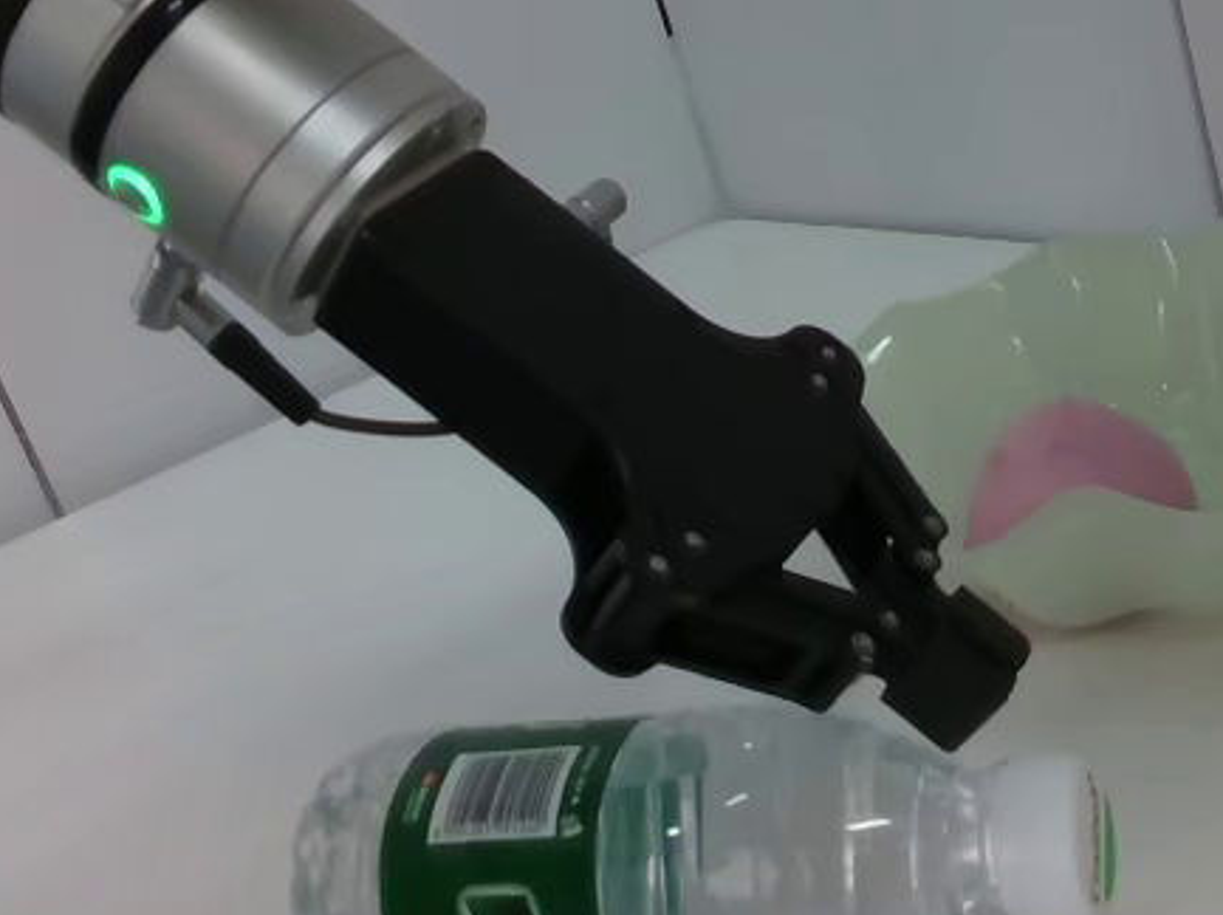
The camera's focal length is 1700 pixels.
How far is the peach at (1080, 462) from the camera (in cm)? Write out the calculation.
Real span ≈ 5.8 cm
Edge pixels: (978, 480), (1173, 446)
Span in pixels = √((1173 - 978)² + (480 - 446)²) = 198 px
Distance from the camera = focal length × real span / span in pixels = 1700 × 5.8 / 198 = 49.8 cm
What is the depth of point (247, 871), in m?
0.479
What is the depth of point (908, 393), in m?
0.562
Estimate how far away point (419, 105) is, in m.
0.313
